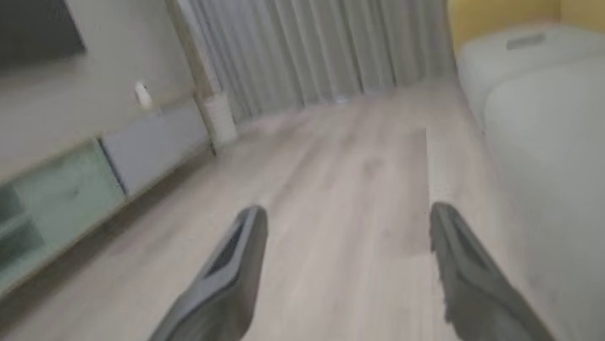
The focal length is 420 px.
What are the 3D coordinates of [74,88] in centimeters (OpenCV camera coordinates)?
(-130.2, -47.0, 251.0)

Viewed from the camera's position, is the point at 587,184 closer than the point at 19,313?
Yes

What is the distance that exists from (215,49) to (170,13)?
789 millimetres

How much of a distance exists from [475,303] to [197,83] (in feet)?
11.284

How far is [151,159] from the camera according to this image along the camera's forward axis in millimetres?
2389

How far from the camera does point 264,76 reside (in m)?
3.913

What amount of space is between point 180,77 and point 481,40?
233.1cm

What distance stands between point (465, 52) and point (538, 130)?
148.3 centimetres

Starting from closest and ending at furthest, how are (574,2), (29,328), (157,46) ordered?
(29,328) → (574,2) → (157,46)

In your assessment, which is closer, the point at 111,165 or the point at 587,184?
the point at 587,184

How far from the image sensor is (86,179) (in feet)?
6.473

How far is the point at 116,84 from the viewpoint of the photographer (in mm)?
2821

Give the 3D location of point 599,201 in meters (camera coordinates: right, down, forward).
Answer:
(0.454, 0.047, 0.585)

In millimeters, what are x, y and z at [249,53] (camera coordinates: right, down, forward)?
(-473, -1068, 3865)

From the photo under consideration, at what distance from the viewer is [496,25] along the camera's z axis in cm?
247.4

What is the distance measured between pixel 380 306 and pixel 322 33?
3.018 meters

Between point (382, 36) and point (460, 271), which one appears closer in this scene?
point (460, 271)

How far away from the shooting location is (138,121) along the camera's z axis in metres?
2.345

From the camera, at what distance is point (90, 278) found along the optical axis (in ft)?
5.840

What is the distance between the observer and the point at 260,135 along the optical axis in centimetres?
331.7

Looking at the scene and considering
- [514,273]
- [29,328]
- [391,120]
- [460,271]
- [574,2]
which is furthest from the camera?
[391,120]

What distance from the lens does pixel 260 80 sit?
3.934 m

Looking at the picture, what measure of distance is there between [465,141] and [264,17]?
7.938 ft
